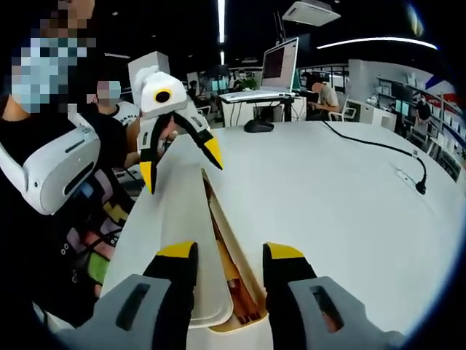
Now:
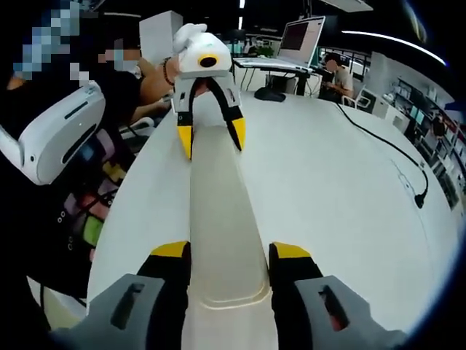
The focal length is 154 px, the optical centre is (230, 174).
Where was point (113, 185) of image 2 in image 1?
[115, 225]
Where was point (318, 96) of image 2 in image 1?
[305, 119]
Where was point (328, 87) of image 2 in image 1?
[315, 108]
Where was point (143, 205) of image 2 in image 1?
[146, 242]
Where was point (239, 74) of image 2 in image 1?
[227, 110]
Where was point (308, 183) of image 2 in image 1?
[305, 202]
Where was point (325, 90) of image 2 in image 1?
[312, 111]
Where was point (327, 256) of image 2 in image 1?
[337, 266]
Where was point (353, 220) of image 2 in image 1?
[357, 226]
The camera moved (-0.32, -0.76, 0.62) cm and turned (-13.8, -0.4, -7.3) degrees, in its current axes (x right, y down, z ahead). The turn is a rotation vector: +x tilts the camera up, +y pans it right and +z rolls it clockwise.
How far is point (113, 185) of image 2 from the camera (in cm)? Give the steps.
Match in image 1: (115, 225)
Lens distortion: too large to triangulate
Estimated depth ≈ 21.1 cm
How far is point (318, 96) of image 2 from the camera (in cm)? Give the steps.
Match in image 1: (305, 119)
Lens distortion: too large to triangulate
Estimated depth ≈ 160.7 cm
